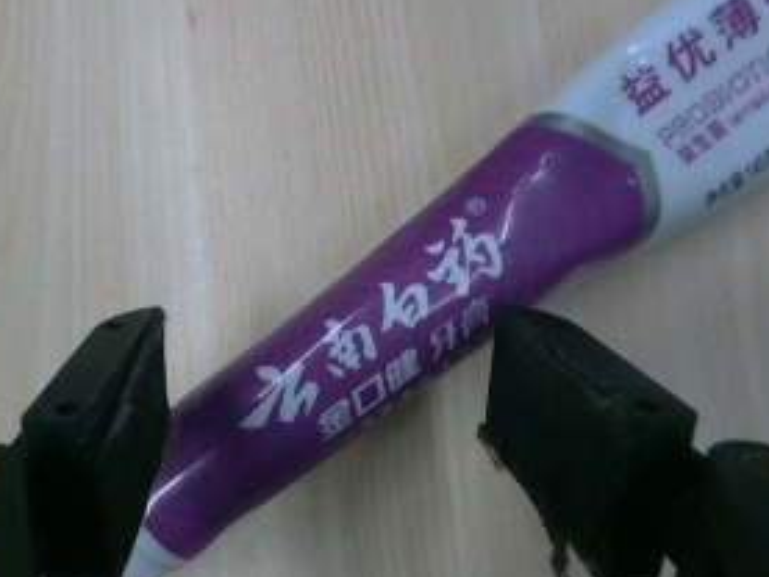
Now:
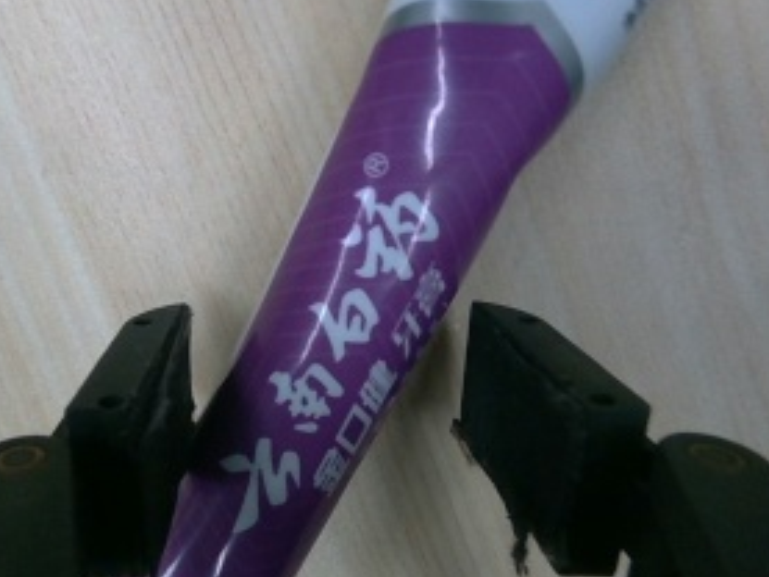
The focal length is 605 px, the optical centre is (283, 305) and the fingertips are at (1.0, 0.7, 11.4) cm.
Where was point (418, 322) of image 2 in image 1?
[455, 337]
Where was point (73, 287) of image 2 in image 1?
[189, 262]
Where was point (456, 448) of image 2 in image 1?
[482, 453]
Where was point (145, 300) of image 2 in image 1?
[244, 286]
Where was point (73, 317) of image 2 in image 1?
[180, 285]
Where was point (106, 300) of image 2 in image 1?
[211, 277]
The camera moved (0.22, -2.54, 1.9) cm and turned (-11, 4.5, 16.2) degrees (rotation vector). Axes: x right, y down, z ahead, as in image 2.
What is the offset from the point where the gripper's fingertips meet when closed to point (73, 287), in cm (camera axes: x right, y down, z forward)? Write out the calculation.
In image 1: (189, 262)
Lens distortion: small
Without the rotation = (189, 262) rotated by (11, -4.5, -16.2) degrees = (111, 179)
Parallax in y = 179 - 287 = -108 px
Pixels from centre = 179 - 305 = -126 px
Depth = (focal length × move down - pixels from centre × move ahead) / parallax = (605 × (-2.54) - (-126) × 1.9) / (-108) = (-1536.7 - (-239.4)) / (-108) = -1297.3 / (-108) = 12.0 cm
Right of the camera = (x - centre x) × depth / focal length = (73 - 283) × 12.0 / 605 = -4.2 cm
Down from the camera = (y - centre y) × depth / focal length = (287 - 305) × 12.0 / 605 = -0.4 cm
From the fingertips = (right, down, depth) - fingertips = (-4.2, -0.4, 12.0) - (1.0, 0.7, 11.4) = (-5.2, -1.1, 0.6) cm
If I closed now, would that point be between the fingertips? no
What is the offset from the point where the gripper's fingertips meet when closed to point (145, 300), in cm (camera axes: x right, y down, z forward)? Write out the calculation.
In image 1: (244, 286)
Lens distortion: small
Without the rotation = (244, 286) rotated by (11, -4.5, -16.2) degrees = (174, 187)
Parallax in y = 187 - 300 = -113 px
Pixels from centre = 187 - 305 = -118 px
Depth = (focal length × move down - pixels from centre × move ahead) / parallax = (605 × (-2.54) - (-118) × 1.9) / (-113) = (-1536.7 - (-224.2)) / (-113) = -1312.5 / (-113) = 11.6 cm
Right of the camera = (x - centre x) × depth / focal length = (145 - 283) × 11.6 / 605 = -2.6 cm
Down from the camera = (y - centre y) × depth / focal length = (300 - 305) × 11.6 / 605 = -0.1 cm
From the fingertips = (right, down, depth) - fingertips = (-2.6, -0.1, 11.6) - (1.0, 0.7, 11.4) = (-3.6, -0.8, 0.2) cm
If I closed now, would that point be between the fingertips? maybe
